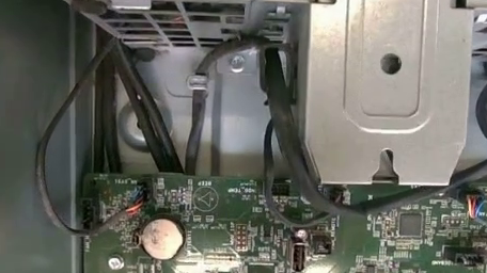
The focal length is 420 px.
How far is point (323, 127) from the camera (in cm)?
12.5
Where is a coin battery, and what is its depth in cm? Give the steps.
Position in the image: (160, 236)
Opposite edges: (147, 253), (176, 224)
Size in pixels = sqrt((176 - 147)^2 + (253 - 224)^2) = 41 px
Real size: about 2.0 cm
Depth = focal length * real size / size in pixels = 420 * 2.0 / 41 = 20.5 cm
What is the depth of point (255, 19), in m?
0.148
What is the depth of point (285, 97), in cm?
13.6
